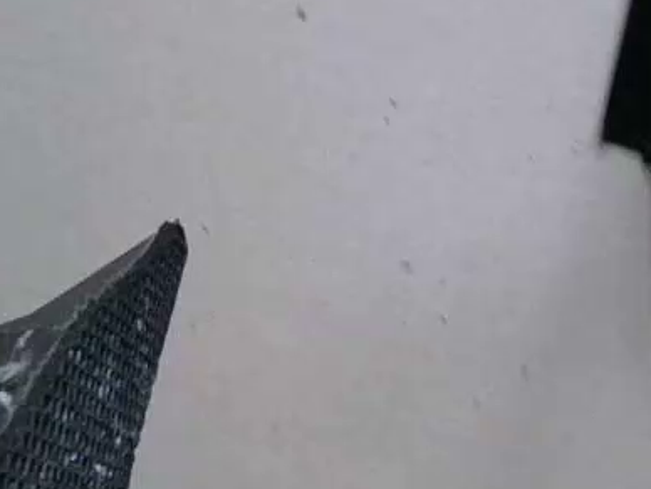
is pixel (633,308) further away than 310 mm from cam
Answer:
Yes
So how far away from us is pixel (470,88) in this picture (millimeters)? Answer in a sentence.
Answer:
Relative to the camera, pixel (470,88) sits at a depth of 422 mm.
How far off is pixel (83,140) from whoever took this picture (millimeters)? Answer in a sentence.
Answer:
Looking through the camera, pixel (83,140) is about 450 mm away.
